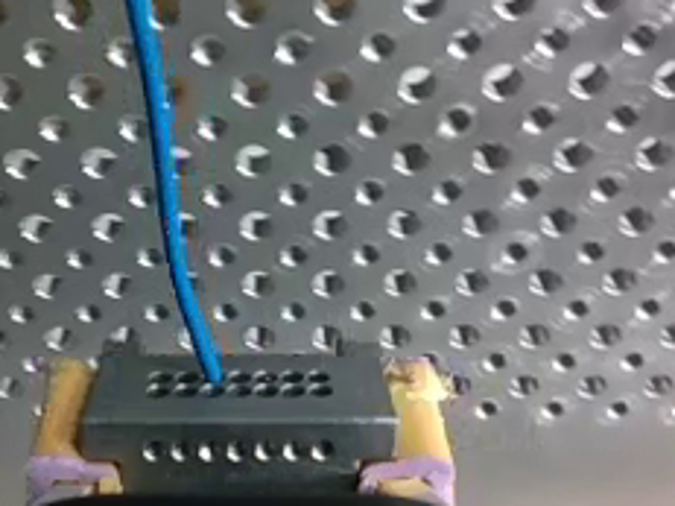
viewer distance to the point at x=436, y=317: 26.2 cm.
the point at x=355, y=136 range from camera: 22.4 cm.
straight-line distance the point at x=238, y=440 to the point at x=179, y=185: 13.0 cm.
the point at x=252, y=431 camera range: 11.0 cm.
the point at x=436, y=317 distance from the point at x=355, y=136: 6.6 cm.
